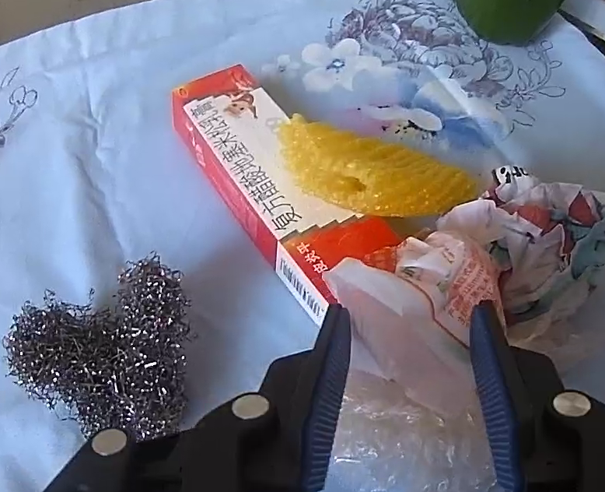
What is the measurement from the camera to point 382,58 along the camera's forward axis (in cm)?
27.4

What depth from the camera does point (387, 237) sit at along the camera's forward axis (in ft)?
0.595

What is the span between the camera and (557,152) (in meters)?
0.235

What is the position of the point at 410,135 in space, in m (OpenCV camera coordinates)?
(0.056, -0.058, 0.242)

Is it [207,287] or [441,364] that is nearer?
[441,364]

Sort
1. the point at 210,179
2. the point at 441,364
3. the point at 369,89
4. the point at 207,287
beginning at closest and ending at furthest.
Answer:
the point at 441,364
the point at 207,287
the point at 210,179
the point at 369,89

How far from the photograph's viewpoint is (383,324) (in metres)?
0.130

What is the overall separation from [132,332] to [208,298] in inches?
1.87

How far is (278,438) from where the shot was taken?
0.260ft

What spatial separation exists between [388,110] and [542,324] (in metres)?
0.147

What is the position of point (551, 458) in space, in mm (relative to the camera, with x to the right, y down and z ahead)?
(38, 36, 65)

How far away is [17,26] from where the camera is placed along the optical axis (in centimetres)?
59.5

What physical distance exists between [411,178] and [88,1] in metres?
0.731

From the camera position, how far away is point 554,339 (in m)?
0.152

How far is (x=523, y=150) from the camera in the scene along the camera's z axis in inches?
9.28

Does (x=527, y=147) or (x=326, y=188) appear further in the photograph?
(x=527, y=147)

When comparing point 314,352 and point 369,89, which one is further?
point 369,89

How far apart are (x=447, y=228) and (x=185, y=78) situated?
18.1cm

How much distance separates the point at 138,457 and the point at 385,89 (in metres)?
0.235

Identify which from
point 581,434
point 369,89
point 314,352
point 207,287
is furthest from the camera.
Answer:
point 369,89

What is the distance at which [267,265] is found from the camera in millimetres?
203

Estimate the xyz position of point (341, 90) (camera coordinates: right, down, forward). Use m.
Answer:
(0.020, -0.087, 0.259)

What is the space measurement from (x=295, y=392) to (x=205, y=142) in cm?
14.5
